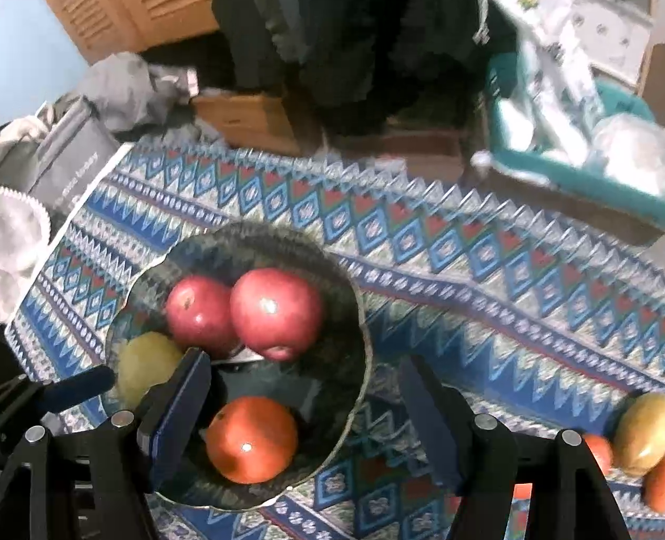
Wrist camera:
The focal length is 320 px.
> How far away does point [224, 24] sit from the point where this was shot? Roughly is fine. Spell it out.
Forty-four centimetres.
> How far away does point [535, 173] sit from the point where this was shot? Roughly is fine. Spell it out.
Thirty-five centimetres.
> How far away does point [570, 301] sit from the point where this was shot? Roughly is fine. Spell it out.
Twenty-three centimetres.
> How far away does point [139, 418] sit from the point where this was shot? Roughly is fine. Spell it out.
Seven centimetres.
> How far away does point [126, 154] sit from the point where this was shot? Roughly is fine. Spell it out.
Forty-four centimetres.
